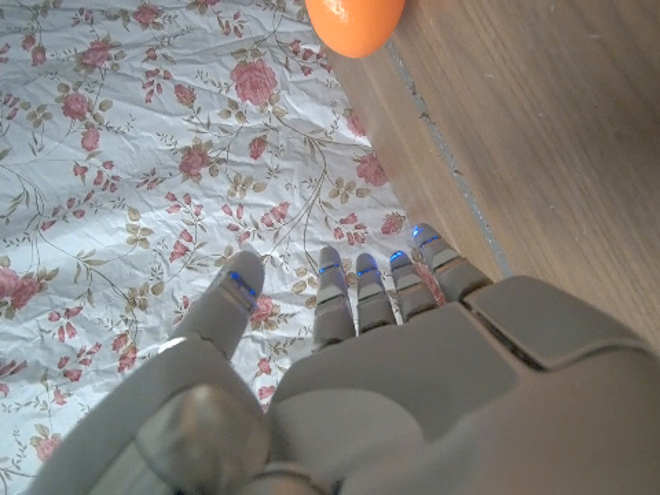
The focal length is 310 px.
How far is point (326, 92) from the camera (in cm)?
56.3
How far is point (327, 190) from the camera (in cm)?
53.6
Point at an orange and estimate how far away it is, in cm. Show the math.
Pixel: (354, 22)
Edge pixels: (315, 28), (395, 28)
Size in pixels = 395 - 315 = 80 px
Actual size ≈ 5.7 cm
Distance = focal length · actual size / size in pixels = 310 · 5.7 / 80 = 22.1 cm
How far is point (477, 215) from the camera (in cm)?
28.3
